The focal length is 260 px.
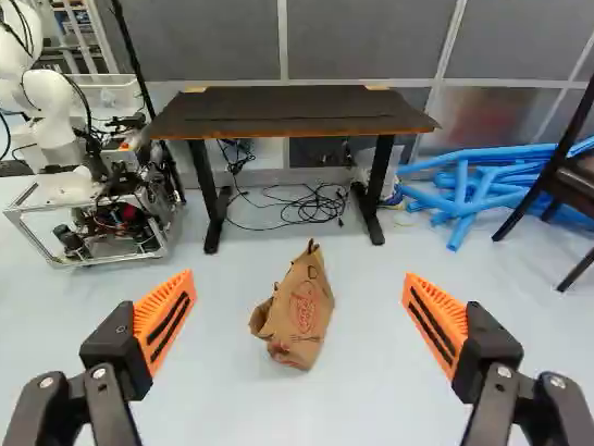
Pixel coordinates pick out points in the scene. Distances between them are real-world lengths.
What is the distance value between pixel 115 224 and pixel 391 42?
165.3 cm

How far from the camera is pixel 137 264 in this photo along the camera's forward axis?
1300 mm

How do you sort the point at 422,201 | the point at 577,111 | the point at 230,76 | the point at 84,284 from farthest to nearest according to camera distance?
the point at 422,201 → the point at 230,76 → the point at 84,284 → the point at 577,111

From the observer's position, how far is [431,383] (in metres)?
0.90

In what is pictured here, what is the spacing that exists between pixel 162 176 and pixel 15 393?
98.2 centimetres

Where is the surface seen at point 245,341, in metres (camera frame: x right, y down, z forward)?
(-0.201, 0.460, 1.015)

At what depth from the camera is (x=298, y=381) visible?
35.68 inches

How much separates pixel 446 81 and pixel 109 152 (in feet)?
5.78

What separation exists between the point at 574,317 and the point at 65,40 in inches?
183.84

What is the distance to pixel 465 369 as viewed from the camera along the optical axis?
113mm

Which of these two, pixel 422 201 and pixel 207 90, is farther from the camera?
pixel 422 201

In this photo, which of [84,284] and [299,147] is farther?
[299,147]

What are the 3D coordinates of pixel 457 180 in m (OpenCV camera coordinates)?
(1.001, -0.269, 1.600)

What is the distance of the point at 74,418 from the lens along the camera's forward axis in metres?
0.10

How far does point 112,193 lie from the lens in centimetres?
105.4

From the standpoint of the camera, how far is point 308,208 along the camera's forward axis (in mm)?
1655

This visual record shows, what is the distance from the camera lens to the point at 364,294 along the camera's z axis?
1.18 meters
